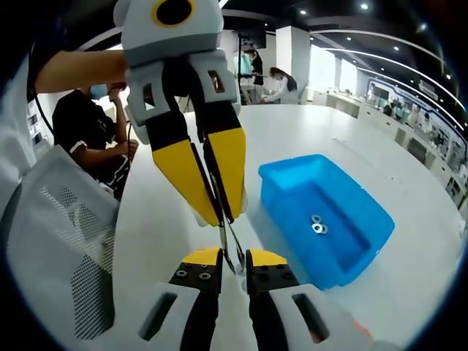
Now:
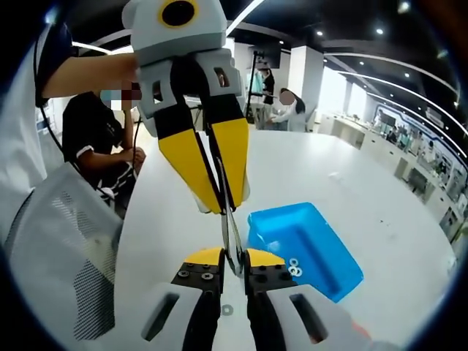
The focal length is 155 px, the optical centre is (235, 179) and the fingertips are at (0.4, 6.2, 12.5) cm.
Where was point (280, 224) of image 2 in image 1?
[295, 179]
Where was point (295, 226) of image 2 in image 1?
[311, 182]
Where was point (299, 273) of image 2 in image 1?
[324, 230]
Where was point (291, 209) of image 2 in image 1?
[305, 161]
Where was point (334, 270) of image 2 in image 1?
[360, 224]
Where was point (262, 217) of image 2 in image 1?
[274, 169]
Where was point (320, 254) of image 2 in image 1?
[343, 209]
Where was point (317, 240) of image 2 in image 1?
[337, 193]
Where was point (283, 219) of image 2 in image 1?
[298, 172]
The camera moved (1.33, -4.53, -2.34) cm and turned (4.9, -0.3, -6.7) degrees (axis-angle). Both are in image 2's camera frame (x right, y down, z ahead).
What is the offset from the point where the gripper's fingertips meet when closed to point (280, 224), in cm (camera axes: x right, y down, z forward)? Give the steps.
In image 1: (295, 179)
Lens distortion: too large to triangulate
Depth: about 24.8 cm
Right of the camera: about 7.6 cm
Down from the camera: about 7.8 cm
Offset = (right, down, depth) - fingertips = (7.6, 7.8, 24.8) - (0.4, 6.2, 12.5) = (7.2, 1.6, 12.3) cm
Would closing now pinch that exact spot? no
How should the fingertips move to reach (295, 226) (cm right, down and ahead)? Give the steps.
In image 1: (311, 182)
Lens distortion: too large to triangulate
Depth: about 25.8 cm
Right of the camera: about 10.8 cm
Down from the camera: about 8.6 cm
Offset = (right, down, depth) - fingertips = (10.8, 8.6, 25.8) - (0.4, 6.2, 12.5) = (10.4, 2.4, 13.3) cm
Would closing now pinch that exact spot? no
